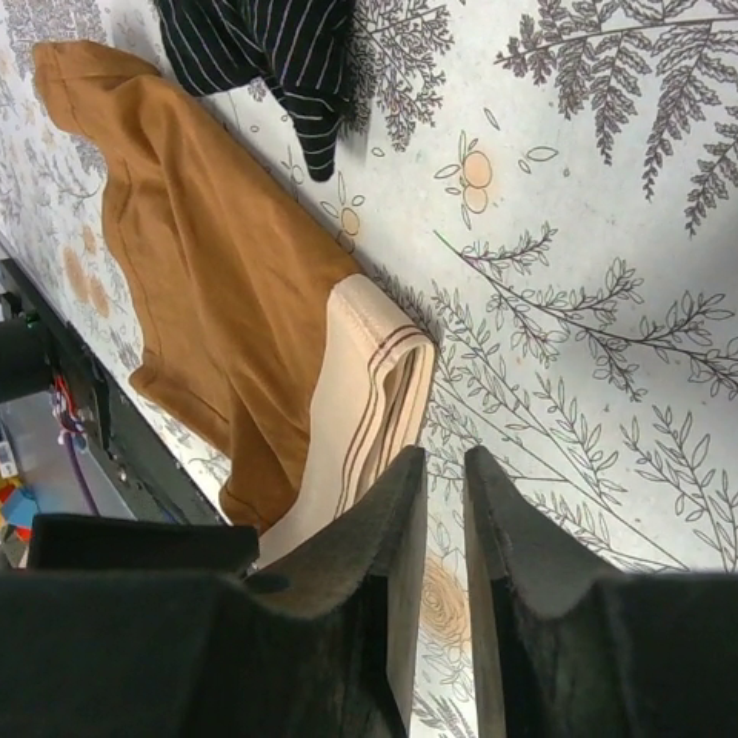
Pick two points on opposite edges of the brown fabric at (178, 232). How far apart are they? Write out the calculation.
Actual size ≈ 19.4 cm
Endpoints: (43, 45), (310, 415)
Apparent size = sqrt((310 - 43)^2 + (415 - 45)^2) = 456 px
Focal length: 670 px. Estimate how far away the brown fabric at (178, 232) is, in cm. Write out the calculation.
Distance = focal length * actual size / apparent size = 670 * 19.4 / 456 = 28.5 cm
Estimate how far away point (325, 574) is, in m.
0.08
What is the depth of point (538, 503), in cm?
20.2
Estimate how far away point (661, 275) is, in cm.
15.1
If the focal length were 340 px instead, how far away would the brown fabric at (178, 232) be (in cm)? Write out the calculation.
Distance = focal length * actual size / apparent size = 340 * 19.4 / 456 = 14.5 cm
